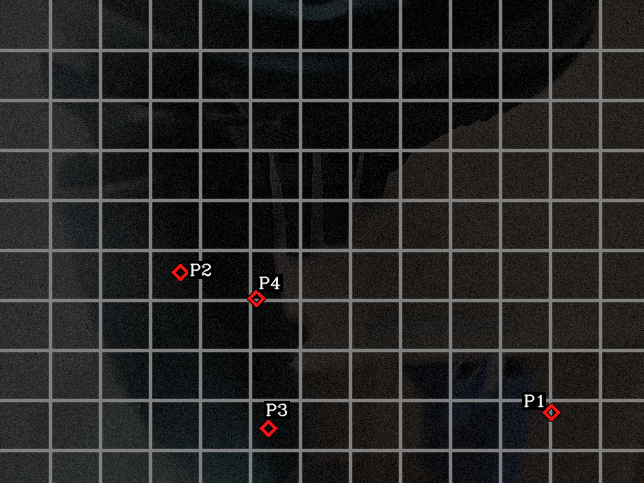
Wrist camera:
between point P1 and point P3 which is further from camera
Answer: That's point P1.
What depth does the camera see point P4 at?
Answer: 64 mm, roughly.
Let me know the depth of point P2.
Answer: Maybe 50 mm.
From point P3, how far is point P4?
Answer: They're about 31 mm apart.
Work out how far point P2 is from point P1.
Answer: The distance is about 460 mm.
